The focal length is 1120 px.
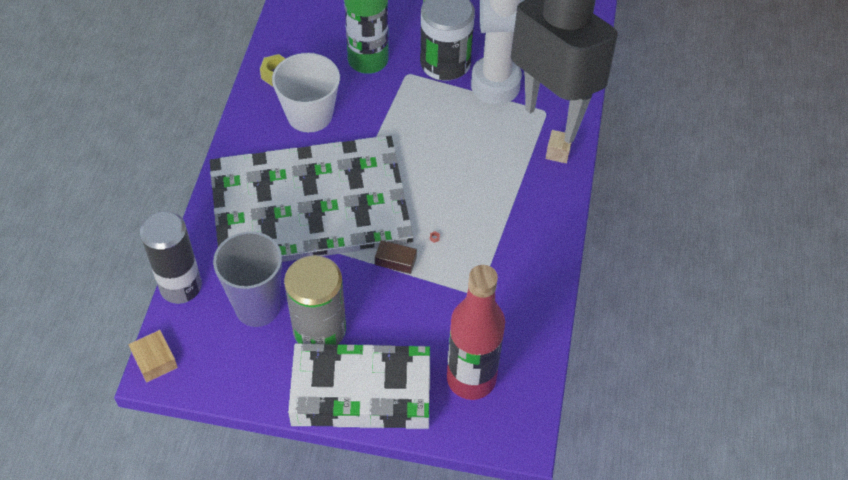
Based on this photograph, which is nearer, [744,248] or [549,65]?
[549,65]

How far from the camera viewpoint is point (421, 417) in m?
1.286

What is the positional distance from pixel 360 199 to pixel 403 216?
0.207 ft

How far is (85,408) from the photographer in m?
2.301

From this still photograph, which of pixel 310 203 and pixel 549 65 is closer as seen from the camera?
pixel 549 65

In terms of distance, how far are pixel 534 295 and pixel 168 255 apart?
45.5 cm

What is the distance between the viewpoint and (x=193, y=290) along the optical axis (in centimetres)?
138.8

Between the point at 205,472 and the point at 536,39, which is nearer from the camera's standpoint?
the point at 536,39

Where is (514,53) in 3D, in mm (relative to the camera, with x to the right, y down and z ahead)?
(86, -177, 1063)

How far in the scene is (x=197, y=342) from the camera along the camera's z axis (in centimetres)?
137.1

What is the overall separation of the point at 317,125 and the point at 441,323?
0.348 metres

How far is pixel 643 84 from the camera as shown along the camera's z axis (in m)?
2.817

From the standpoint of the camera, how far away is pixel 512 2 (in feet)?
4.699

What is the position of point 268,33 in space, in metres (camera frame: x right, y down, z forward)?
(-0.231, -0.307, 1.659)

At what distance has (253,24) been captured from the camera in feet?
9.547

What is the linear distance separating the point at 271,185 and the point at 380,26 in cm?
27.2

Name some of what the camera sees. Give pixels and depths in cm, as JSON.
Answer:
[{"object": "cup", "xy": [250, 269], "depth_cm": 137.8}]

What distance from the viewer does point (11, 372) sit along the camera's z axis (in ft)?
7.690
